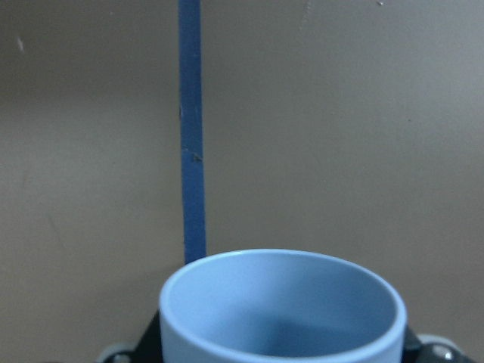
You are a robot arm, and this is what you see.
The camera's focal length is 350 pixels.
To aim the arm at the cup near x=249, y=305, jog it 9 mm left and 9 mm up.
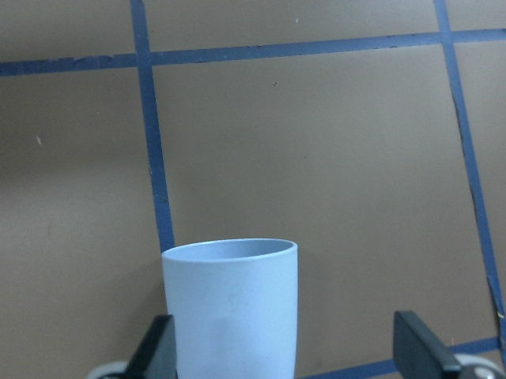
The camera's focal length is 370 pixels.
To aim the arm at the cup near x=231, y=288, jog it 23 mm left and 9 mm up.
